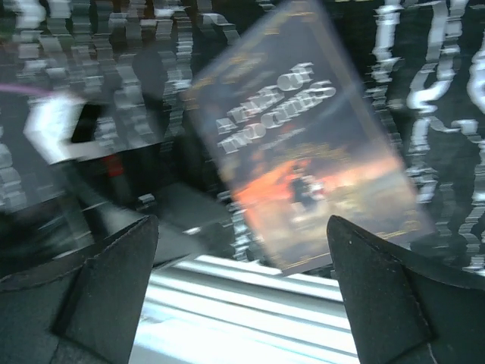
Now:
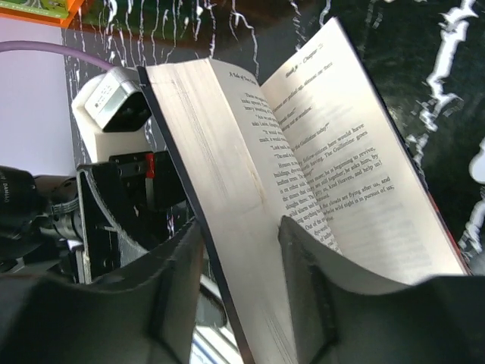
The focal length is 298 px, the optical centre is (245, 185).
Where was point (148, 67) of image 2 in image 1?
moved
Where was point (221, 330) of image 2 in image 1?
[232, 298]
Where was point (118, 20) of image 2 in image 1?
[48, 26]
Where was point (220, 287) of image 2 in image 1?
moved
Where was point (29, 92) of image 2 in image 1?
out of view
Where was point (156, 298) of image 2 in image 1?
on the gripper
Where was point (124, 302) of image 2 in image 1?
on the gripper
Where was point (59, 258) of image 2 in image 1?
hidden
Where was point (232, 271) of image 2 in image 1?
moved
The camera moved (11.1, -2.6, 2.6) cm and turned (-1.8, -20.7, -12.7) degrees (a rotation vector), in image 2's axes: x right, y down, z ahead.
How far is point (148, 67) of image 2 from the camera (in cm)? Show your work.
Match in image 1: it moved, so can't triangulate
Depth ~ 13.7 cm
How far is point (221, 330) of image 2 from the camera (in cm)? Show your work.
Match in image 1: (232, 298)
Lens distortion: small
Corrected for the turn = (232, 298) rotated by (1.8, 20.7, 12.7) degrees = (317, 298)
Disparity in x = 317 - 221 = 96 px
Pixels from centre = 317 - 245 = 72 px
Depth = (focal length * move right - pixels from centre * move ahead) / disparity = (298 * 11.1 - 72 * 2.6) / 96 = (3307.8 - 187.2) / 96 = 3120.6 / 96 = 32.5 cm
